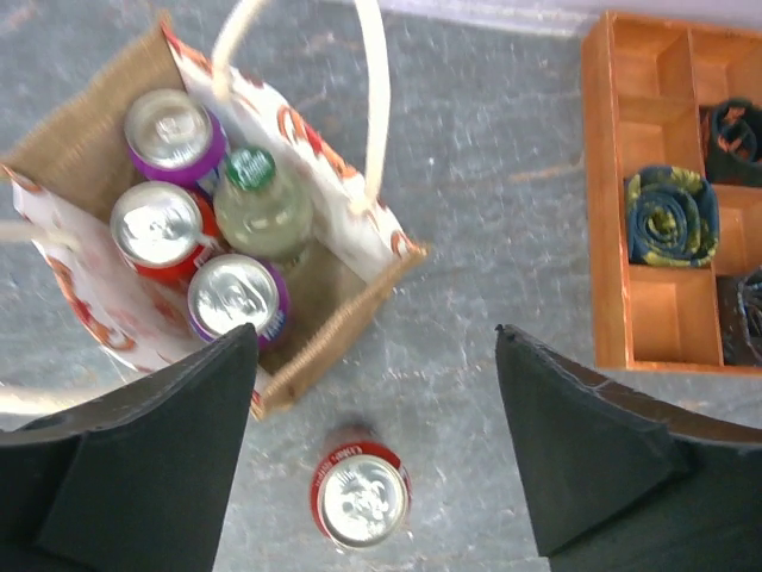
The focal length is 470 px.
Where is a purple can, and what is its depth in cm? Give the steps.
Location: (175, 140)
Endpoints: (162, 180), (190, 97)
Span in pixels = √((190 - 162)² + (180 - 97)²) = 88 px
Actual span ≈ 5.9 cm
Depth = focal length · actual span / span in pixels = 470 · 5.9 / 88 = 31.5 cm
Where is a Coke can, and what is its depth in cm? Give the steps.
Location: (164, 232)
Endpoints: (126, 191), (199, 266)
Span in pixels = √((199 - 126)² + (266 - 191)²) = 105 px
Actual span ≈ 6.4 cm
Depth = focal length · actual span / span in pixels = 470 · 6.4 / 105 = 28.6 cm
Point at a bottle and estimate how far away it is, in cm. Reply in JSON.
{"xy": [263, 211], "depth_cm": 28.1}
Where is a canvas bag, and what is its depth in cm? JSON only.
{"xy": [69, 169], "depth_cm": 28.9}
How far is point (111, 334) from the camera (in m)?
0.26
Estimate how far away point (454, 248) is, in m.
0.44
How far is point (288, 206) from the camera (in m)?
0.29
